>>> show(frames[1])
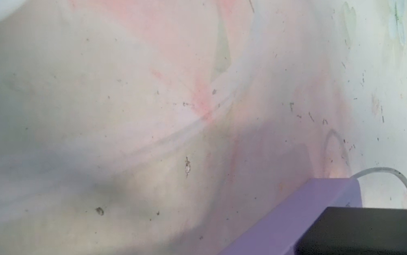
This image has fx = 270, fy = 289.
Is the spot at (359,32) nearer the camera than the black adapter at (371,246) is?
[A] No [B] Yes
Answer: [A]
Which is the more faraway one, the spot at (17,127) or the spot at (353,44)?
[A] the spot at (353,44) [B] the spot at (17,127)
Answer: [A]
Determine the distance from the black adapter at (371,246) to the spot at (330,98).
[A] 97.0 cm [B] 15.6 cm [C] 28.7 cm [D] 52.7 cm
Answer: [B]
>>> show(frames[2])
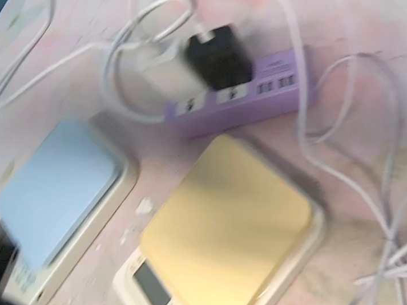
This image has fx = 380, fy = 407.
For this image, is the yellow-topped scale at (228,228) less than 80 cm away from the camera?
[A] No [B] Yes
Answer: [B]
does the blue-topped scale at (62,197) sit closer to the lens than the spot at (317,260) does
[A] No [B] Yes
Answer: [A]
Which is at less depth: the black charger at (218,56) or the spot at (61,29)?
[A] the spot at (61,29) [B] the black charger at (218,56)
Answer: [B]
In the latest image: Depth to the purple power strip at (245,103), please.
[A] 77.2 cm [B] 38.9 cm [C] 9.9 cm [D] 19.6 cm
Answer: [B]
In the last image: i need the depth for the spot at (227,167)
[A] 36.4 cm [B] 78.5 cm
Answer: [A]
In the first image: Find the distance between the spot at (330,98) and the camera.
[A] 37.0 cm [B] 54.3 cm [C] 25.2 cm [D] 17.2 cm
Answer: [C]
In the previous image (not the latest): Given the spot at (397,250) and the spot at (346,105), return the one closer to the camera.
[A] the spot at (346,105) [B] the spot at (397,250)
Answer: [B]
